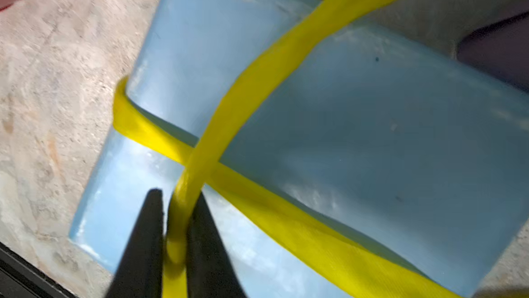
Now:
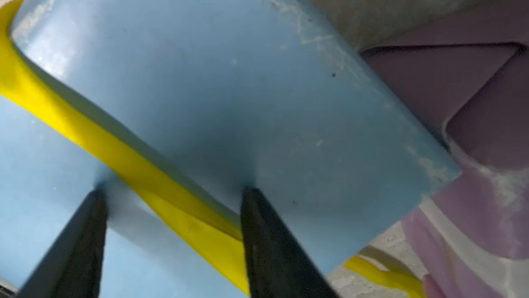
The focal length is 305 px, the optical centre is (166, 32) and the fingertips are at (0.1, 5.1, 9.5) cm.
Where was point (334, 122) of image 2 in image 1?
[399, 102]
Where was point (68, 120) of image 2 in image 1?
[171, 145]
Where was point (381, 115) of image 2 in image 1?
[448, 86]
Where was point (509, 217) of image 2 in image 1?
out of view
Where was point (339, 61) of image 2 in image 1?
[378, 46]
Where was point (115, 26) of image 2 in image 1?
[189, 67]
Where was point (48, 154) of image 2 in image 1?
[164, 179]
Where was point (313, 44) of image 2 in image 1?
[347, 38]
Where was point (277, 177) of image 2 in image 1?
[366, 170]
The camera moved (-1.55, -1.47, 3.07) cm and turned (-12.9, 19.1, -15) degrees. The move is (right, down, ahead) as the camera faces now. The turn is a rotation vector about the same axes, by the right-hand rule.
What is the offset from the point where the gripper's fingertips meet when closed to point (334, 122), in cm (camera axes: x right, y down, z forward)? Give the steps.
Same point in image 1: (399, 102)
Lens distortion: small
With the camera's turn undone = (399, 102) rotated by (12.9, -19.1, 15) degrees = (250, 62)
Parallax in x = 250 - 334 = -84 px
Pixels from centre = 250 - 166 = 84 px
Depth = (focal length * move right - pixels from centre * move ahead) / parallax = (305 * (-1.55) - 84 * 3.07) / (-84) = (-472.75 - 257.88) / (-84) = -730.63 / (-84) = 8.7 cm
Right of the camera ~ 4.8 cm
Down from the camera ~ 2.4 cm
Offset = (right, down, depth) - fingertips = (4.8, 2.4, 8.7) - (0.1, 5.1, 9.5) = (4.7, -2.7, -0.8) cm
Is that point where the fingertips would close? no
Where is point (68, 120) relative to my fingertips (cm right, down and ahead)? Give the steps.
Same point in image 1: (171, 145)
Lens distortion: small
With the camera's turn undone = (171, 145) rotated by (12.9, -19.1, 15) degrees = (48, 61)
Parallax in y = 61 - 120 = -59 px
Pixels from centre = 61 - 32 = 29 px
Depth = (focal length * move down - pixels from centre * move ahead) / parallax = (305 * (-1.47) - 29 * 3.07) / (-59) = (-448.35 - 89.03) / (-59) = -537.38 / (-59) = 9.1 cm
Right of the camera = (x - centre x) * depth / focal length = (68 - 166) * 9.1 / 305 = -2.9 cm
Down from the camera = (y - centre y) * depth / focal length = (120 - 32) * 9.1 / 305 = 2.6 cm
Offset = (right, down, depth) - fingertips = (-2.9, 2.6, 9.1) - (0.1, 5.1, 9.5) = (-3.0, -2.5, -0.4) cm
Is that point where the fingertips would close? no
